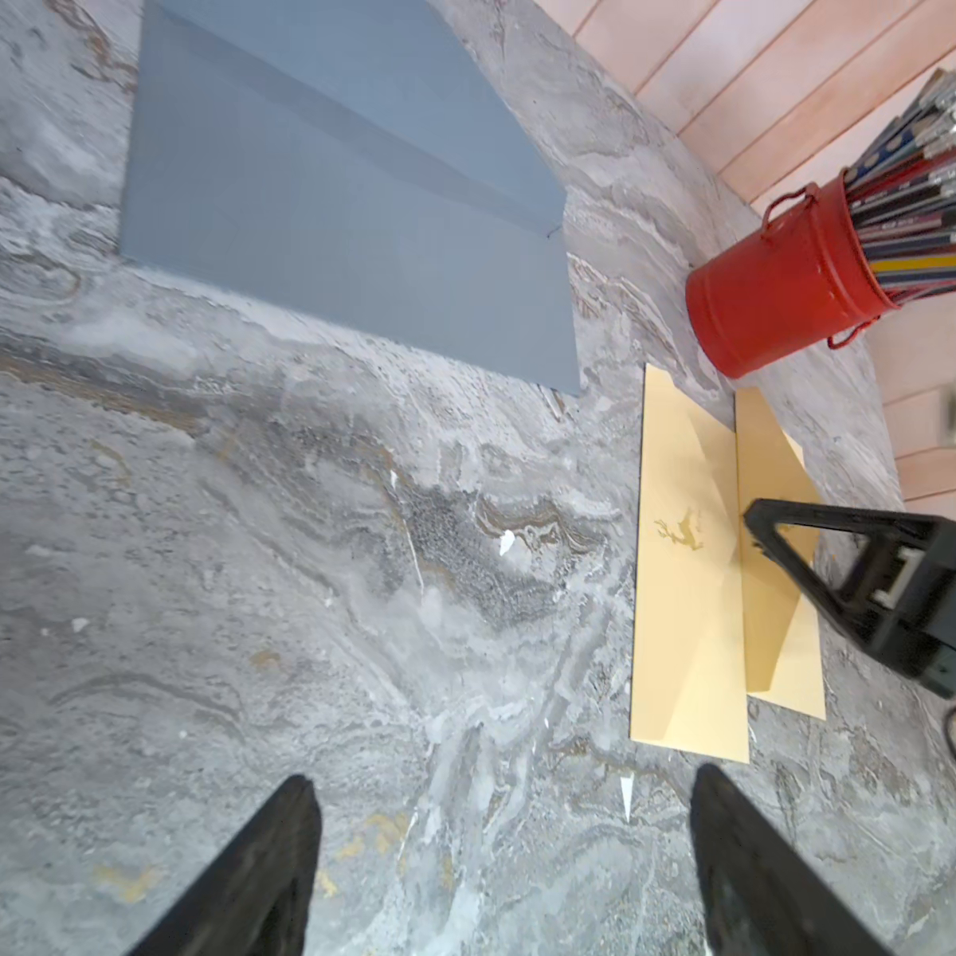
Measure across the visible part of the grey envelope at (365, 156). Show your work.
True size ≈ 21.6 cm
Opposite edges: (137, 88), (561, 216)
Size in pixels = √((561 - 137)² + (216 - 88)²) = 443 px
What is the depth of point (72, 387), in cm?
16.1
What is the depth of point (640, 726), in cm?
27.5
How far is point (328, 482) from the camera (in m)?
0.203
